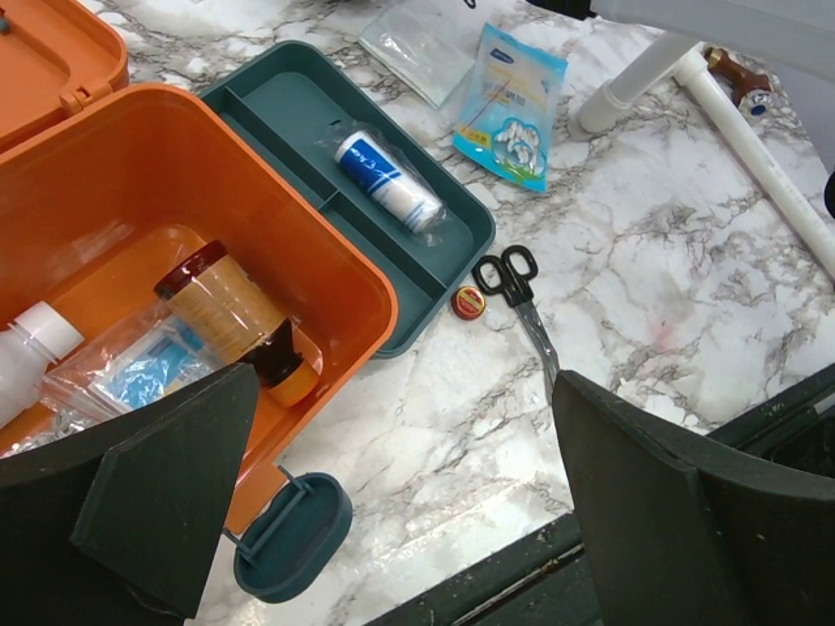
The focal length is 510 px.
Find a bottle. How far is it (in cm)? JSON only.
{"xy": [206, 290], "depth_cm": 26.9}
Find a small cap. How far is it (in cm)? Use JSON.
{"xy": [42, 320], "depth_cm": 25.5}
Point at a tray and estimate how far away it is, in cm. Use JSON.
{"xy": [282, 101], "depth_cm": 38.8}
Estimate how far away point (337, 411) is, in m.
0.339
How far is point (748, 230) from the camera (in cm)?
57.5
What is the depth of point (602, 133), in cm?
52.4
